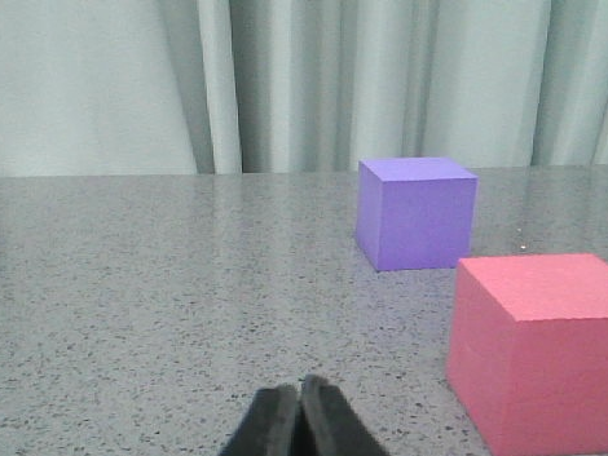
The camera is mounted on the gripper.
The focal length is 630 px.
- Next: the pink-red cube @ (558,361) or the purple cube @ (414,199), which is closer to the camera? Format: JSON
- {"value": "pink-red cube"}
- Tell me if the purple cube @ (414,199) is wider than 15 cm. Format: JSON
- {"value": false}
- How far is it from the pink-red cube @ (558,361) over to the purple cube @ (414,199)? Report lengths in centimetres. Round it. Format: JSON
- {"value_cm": 18}
